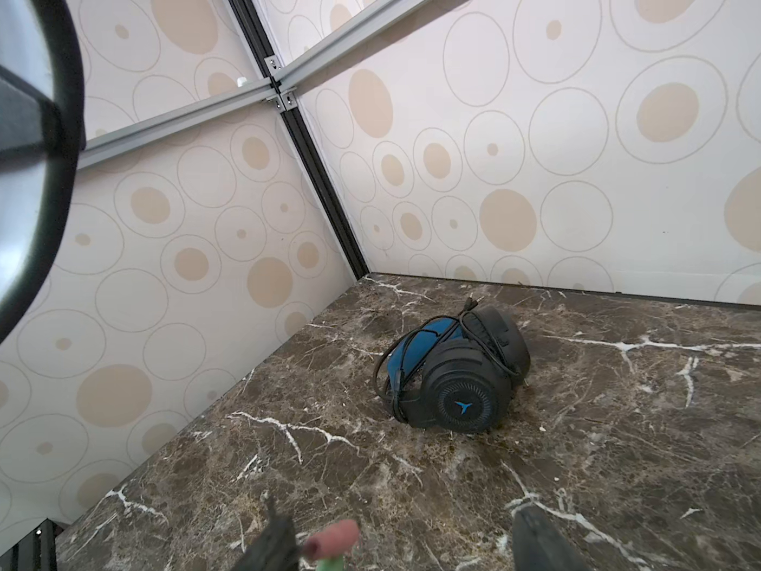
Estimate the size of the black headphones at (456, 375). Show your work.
Physical size ~ 17.3 cm
Endpoints: (393, 416), (520, 334)
Size in pixels = sqrt((520 - 393)**2 + (416 - 334)**2) = 151 px
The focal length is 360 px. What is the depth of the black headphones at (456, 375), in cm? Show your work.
Distance = focal length * physical size / size in pixels = 360 * 17.3 / 151 = 41.2 cm
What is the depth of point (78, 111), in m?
0.133
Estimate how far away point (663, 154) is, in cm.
43.0
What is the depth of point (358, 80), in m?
0.645
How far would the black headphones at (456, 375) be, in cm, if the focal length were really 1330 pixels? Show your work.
Distance = focal length * physical size / size in pixels = 1330 * 17.3 / 151 = 152.4 cm
